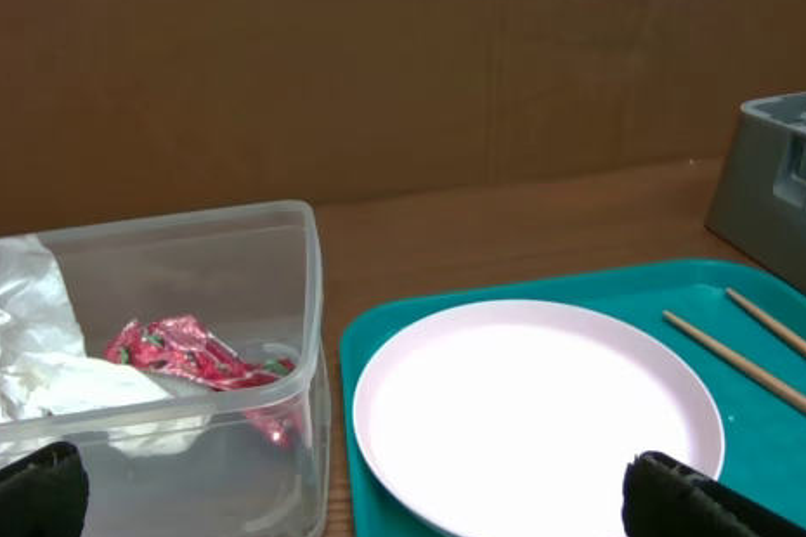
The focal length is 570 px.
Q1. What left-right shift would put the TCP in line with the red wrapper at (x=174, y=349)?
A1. 4.5 inches to the left

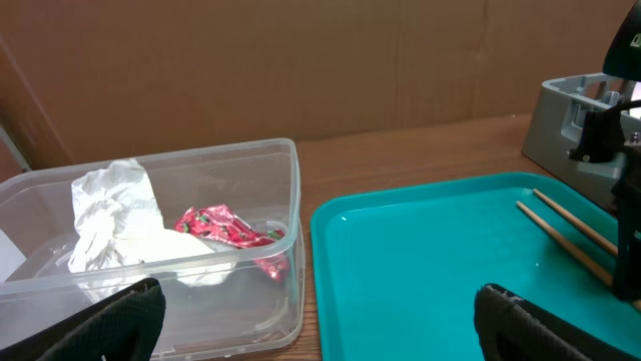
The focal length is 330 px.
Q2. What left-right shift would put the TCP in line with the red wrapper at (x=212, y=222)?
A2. 4.6 inches to the left

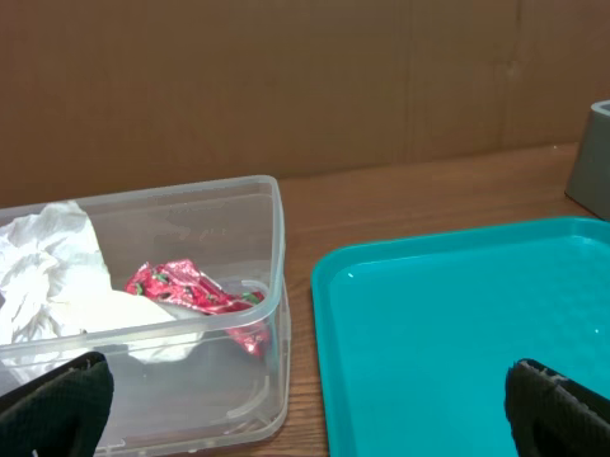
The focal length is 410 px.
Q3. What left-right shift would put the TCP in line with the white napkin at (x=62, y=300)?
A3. 7.6 inches to the left

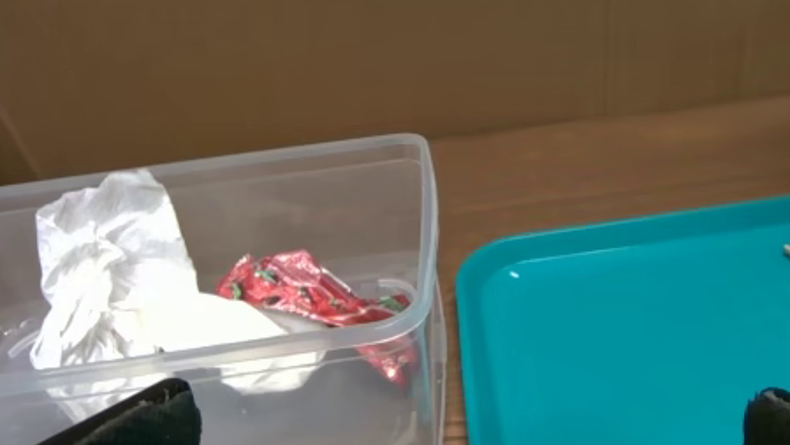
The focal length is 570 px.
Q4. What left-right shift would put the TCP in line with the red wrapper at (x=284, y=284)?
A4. 4.5 inches to the left

